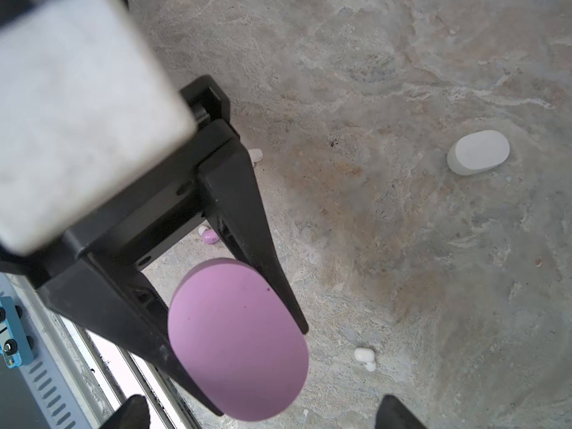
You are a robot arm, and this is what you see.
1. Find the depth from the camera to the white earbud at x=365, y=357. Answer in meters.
0.328 m or so.
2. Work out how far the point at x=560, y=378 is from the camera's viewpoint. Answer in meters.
0.341 m.
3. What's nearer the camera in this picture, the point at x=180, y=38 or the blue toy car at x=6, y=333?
the blue toy car at x=6, y=333
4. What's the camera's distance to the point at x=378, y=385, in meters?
It's about 0.335 m away.
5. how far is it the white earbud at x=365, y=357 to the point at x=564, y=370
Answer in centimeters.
roughly 21.0 cm
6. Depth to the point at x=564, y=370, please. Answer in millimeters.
343 mm or so.
